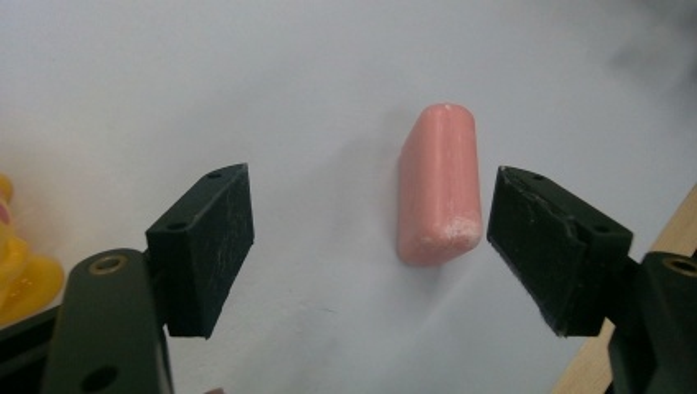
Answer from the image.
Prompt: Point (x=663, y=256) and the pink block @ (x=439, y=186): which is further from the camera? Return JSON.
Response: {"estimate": "pink block @ (x=439, y=186)"}

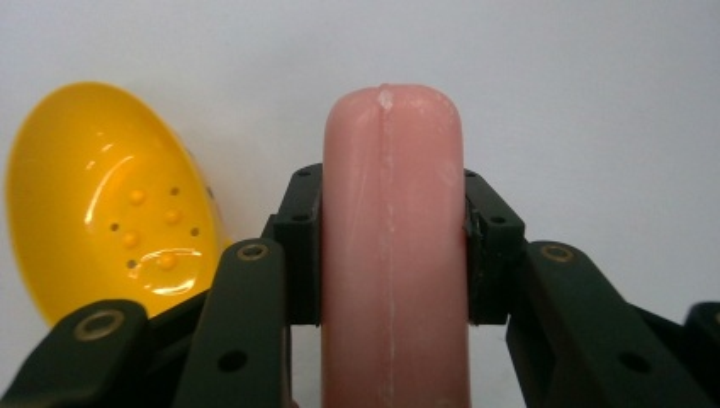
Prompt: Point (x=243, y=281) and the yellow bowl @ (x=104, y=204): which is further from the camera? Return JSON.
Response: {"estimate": "yellow bowl @ (x=104, y=204)"}

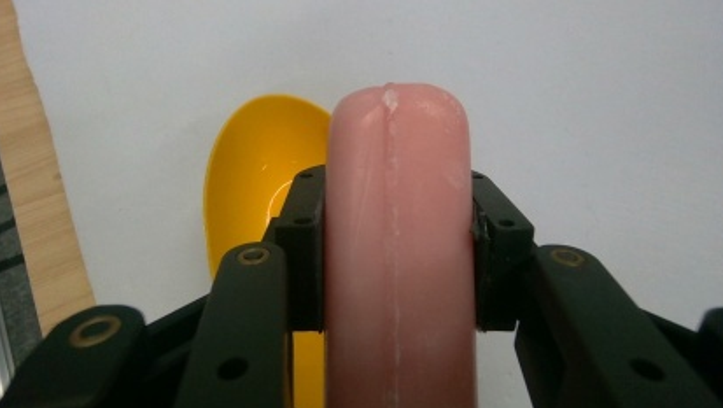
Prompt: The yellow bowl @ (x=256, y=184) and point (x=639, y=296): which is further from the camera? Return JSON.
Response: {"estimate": "point (x=639, y=296)"}

